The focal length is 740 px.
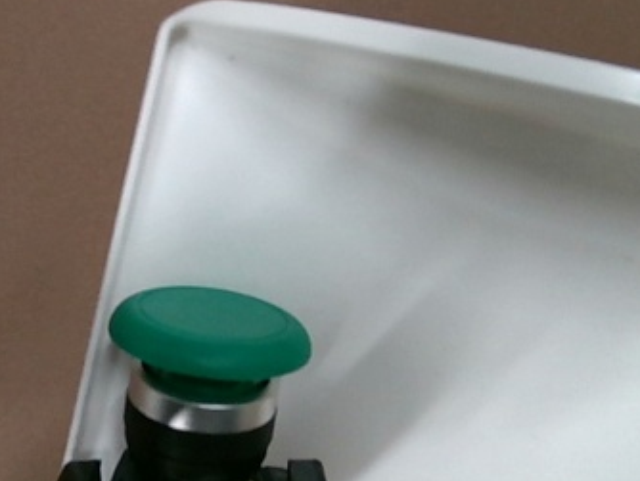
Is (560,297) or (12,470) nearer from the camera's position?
(560,297)

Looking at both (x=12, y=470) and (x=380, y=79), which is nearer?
(x=380, y=79)

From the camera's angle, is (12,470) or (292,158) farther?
(12,470)

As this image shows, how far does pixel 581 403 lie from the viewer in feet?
0.539

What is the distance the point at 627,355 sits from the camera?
163 mm

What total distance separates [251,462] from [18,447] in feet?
0.497

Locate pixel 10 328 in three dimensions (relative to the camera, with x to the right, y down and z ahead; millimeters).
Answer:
(-104, 30, 239)

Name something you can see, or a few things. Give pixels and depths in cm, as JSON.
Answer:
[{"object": "green-capped button", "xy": [209, 332], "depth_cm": 12.8}]

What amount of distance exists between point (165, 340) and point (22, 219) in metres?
0.131

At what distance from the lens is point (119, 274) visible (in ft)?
0.488

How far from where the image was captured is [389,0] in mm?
234

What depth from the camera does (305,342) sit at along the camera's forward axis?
134 mm

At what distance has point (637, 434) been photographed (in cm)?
16.7

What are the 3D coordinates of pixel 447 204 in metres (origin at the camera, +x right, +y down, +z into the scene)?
(0.025, -0.007, 0.154)

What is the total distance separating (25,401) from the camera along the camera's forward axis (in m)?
0.245

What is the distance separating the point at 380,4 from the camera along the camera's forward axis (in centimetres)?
23.4

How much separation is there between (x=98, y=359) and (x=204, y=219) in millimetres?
40

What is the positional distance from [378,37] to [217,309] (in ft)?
0.185
